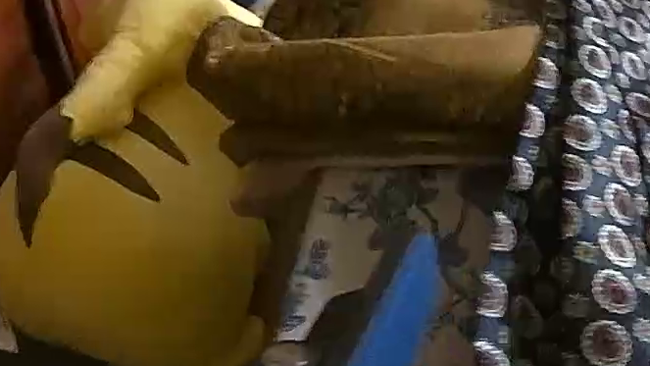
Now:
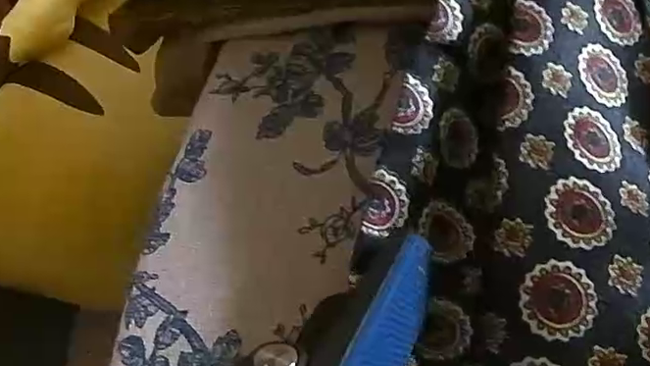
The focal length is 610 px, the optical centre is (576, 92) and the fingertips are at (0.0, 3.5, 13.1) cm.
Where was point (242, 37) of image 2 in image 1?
[340, 167]
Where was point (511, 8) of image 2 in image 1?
[560, 163]
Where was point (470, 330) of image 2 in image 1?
out of view
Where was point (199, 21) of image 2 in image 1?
[306, 151]
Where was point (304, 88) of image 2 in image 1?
[399, 214]
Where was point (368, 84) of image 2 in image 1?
[449, 214]
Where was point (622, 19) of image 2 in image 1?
[631, 168]
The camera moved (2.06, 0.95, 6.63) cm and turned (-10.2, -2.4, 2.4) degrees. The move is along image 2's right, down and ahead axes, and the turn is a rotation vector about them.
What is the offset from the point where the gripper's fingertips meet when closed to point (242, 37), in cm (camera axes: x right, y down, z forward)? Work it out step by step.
In image 1: (340, 167)
Lens distortion: too large to triangulate
Depth ~ 16.7 cm
Right of the camera ~ -10.3 cm
Down from the camera ~ -1.7 cm
From the fingertips = (right, down, depth) - fingertips = (-10.3, -1.7, 16.7) - (0.0, 3.5, 13.1) = (-10.3, -5.2, 3.6) cm
If I closed now, would that point be between the fingertips? no
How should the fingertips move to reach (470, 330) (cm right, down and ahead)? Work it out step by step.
In image 1: out of view, so can't triangulate
Depth ~ 10.6 cm
Right of the camera ~ -2.0 cm
Down from the camera ~ 4.4 cm
From the fingertips = (right, down, depth) - fingertips = (-2.0, 4.4, 10.6) - (0.0, 3.5, 13.1) = (-2.0, 0.9, -2.5) cm
If I closed now, would that point be between the fingertips? maybe
